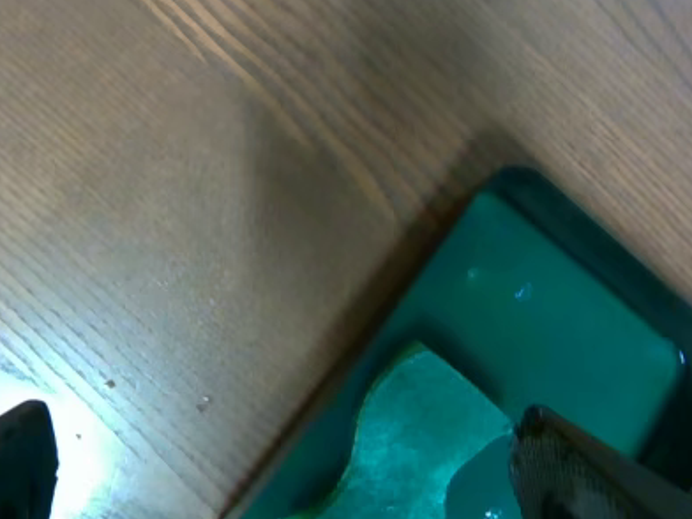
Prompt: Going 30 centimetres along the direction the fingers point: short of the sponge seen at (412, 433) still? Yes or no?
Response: no

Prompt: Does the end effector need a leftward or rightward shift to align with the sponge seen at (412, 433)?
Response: right

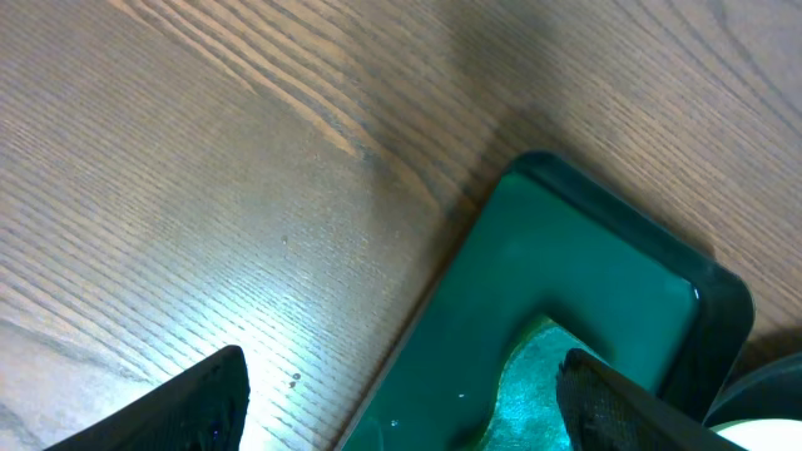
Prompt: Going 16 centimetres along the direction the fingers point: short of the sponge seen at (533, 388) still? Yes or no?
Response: no

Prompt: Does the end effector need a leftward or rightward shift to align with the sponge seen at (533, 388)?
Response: right

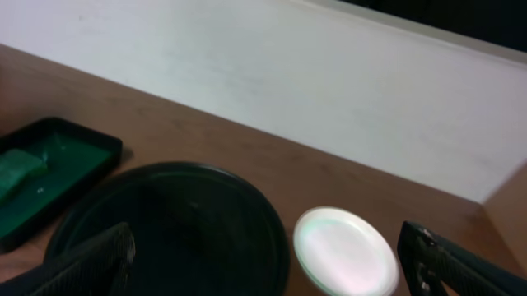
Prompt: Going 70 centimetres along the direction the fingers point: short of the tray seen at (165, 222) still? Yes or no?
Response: no

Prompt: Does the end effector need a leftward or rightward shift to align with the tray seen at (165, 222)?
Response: left

